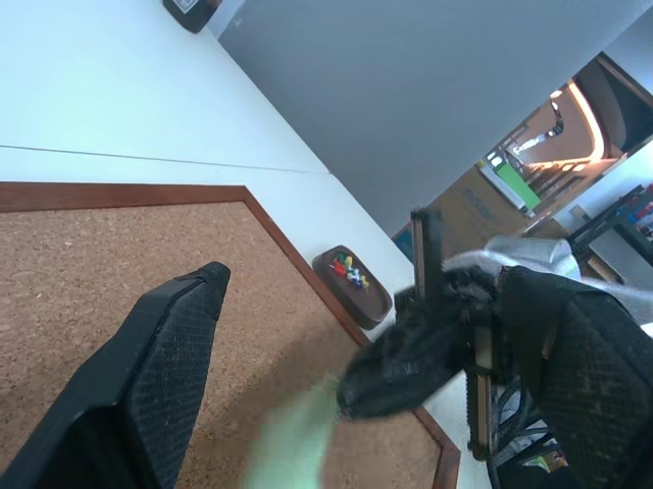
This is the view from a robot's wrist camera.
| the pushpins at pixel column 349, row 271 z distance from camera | 416 mm. |
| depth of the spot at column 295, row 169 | 571 mm. |
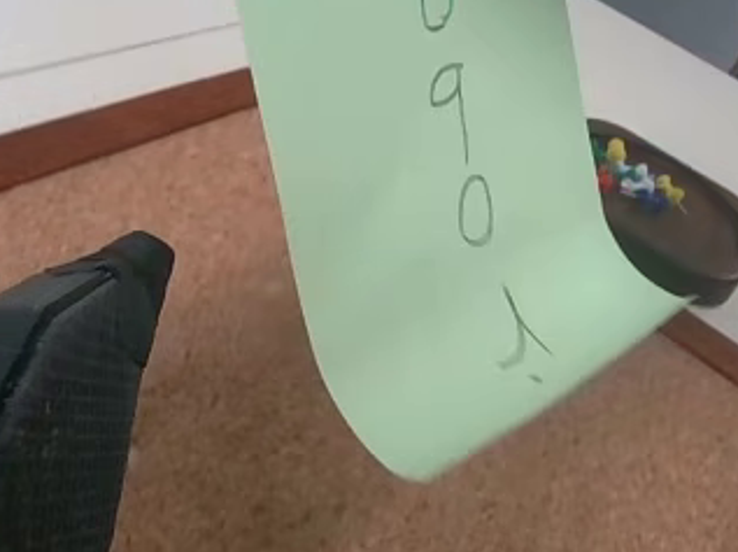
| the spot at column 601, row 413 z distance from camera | 247 mm. |
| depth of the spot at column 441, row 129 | 123 mm. |
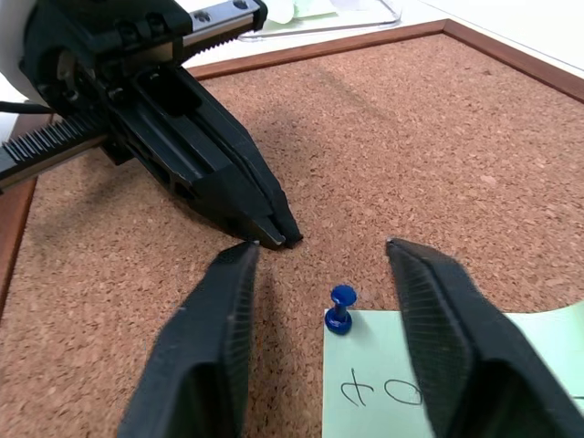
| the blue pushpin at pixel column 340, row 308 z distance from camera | 95 mm. |
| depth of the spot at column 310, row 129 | 174 mm. |
